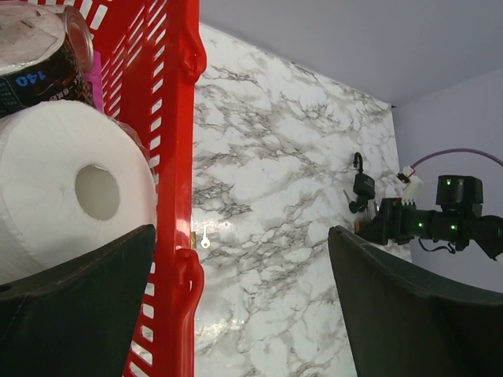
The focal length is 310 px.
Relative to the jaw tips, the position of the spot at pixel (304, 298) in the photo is lower.
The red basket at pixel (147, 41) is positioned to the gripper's left.
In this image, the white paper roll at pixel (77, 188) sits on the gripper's left.
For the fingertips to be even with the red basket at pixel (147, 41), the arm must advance 207mm.
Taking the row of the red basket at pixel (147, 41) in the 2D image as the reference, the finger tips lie below it.
